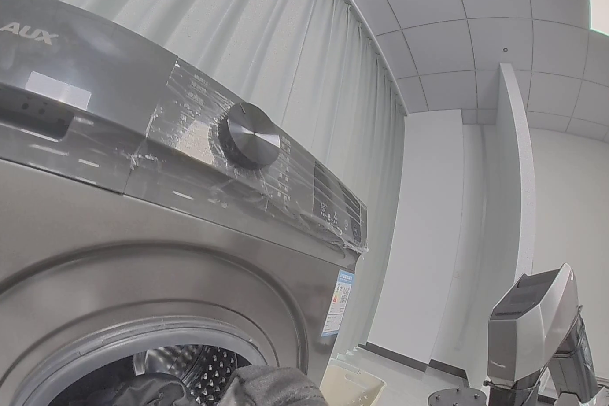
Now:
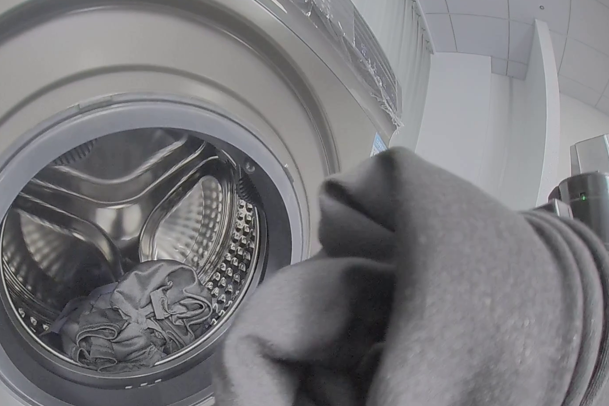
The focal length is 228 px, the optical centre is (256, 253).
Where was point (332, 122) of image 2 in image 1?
[292, 287]
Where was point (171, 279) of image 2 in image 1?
[162, 392]
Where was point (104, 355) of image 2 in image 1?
out of view
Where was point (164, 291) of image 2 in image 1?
[156, 403]
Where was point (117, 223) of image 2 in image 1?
hidden
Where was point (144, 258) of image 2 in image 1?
[138, 371]
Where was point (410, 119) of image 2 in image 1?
[390, 185]
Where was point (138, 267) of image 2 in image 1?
[132, 382]
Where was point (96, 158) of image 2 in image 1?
hidden
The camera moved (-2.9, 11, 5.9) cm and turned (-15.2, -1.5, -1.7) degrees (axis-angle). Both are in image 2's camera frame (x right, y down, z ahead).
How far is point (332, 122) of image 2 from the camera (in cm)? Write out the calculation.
Match in image 1: (292, 287)
Lens distortion: too large to triangulate
Estimated depth ≈ 21.6 cm
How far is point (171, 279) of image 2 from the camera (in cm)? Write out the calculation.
Match in image 1: (162, 392)
Lens distortion: too large to triangulate
Estimated depth ≈ 38.2 cm
